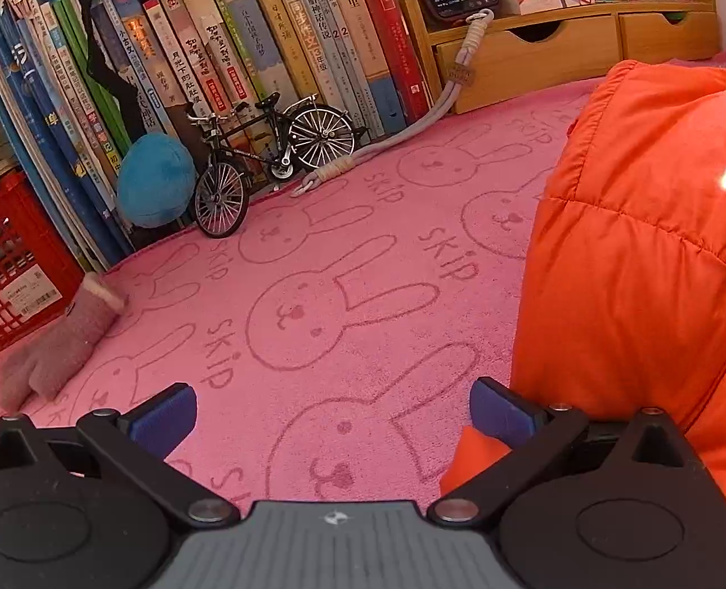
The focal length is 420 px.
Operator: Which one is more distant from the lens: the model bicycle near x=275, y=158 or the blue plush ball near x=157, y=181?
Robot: model bicycle
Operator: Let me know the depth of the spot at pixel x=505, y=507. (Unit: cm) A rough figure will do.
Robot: 6
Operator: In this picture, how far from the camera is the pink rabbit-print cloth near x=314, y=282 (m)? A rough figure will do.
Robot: 0.24
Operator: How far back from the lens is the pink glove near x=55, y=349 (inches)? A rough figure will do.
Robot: 9
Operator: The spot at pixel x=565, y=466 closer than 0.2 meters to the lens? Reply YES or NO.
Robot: YES.
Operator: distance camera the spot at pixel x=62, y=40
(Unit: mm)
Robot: 226
